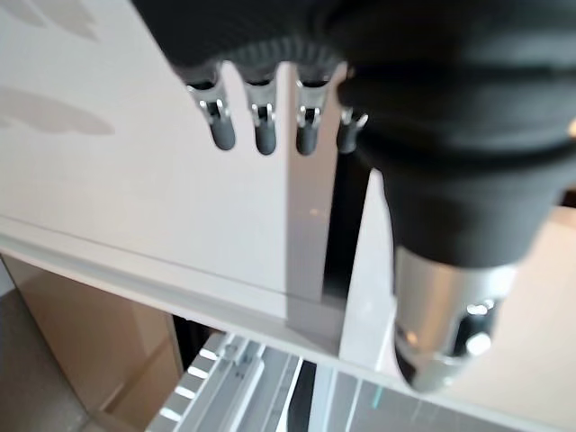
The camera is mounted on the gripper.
Tell me which of the spot at (x=291, y=280) and the spot at (x=395, y=185) sits nearer to the lens.
A) the spot at (x=291, y=280)
B) the spot at (x=395, y=185)
Answer: B) the spot at (x=395, y=185)
Depth order question: does the spot at (x=516, y=209) come after the spot at (x=419, y=330) going away from the camera?
A) Yes
B) No
Answer: B) No
Distance, the spot at (x=419, y=330) to the spot at (x=516, y=209)?
A) 3.9 centimetres
B) 7.7 centimetres
Answer: A) 3.9 centimetres
Give the 3D distance separating the spot at (x=485, y=334) and the spot at (x=291, y=280).
A) 24.5 centimetres
B) 36.4 centimetres
Answer: B) 36.4 centimetres
